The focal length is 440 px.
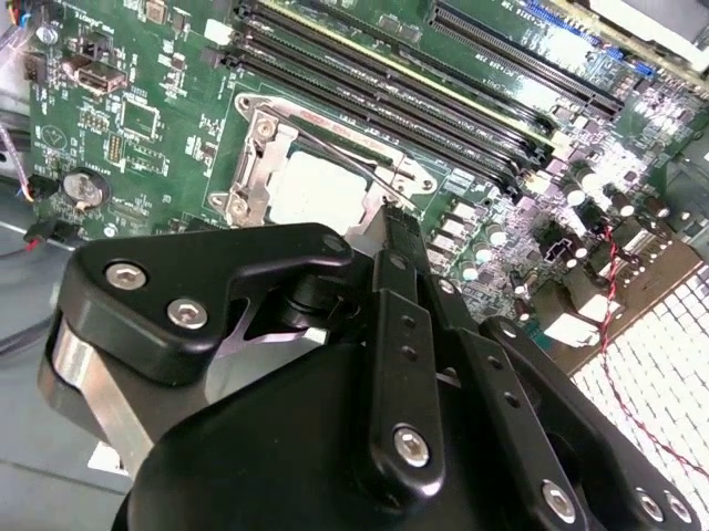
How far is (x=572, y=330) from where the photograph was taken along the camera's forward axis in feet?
0.750

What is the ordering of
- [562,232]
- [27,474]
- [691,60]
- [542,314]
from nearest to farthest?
[691,60]
[27,474]
[562,232]
[542,314]

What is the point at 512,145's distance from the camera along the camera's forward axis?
0.197 metres

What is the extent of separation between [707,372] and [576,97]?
0.123m

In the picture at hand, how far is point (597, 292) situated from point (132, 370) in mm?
215

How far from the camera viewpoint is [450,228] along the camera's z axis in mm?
223

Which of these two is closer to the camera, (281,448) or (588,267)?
(281,448)

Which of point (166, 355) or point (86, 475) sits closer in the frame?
point (166, 355)

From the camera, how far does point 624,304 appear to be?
219mm

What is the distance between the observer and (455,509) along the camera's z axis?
66 mm

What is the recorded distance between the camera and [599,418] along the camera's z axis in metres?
0.099

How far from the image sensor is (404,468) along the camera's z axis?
0.060m

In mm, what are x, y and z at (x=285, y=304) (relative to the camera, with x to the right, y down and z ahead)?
(-17, 10, 109)

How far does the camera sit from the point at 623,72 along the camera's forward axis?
0.180 m

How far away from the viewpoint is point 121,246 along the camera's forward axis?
0.263 feet

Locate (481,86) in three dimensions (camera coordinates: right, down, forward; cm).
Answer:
(5.4, -7.5, 18.5)

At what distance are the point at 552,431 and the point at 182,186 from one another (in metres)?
0.202

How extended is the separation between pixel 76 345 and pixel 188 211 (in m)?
0.175

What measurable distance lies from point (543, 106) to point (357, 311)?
14.2cm

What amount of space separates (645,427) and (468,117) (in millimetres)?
156

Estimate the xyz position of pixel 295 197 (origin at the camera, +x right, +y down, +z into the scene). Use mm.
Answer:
(-29, -33, 217)

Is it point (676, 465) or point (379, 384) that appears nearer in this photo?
point (379, 384)

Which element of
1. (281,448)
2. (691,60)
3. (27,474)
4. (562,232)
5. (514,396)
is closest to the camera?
(281,448)
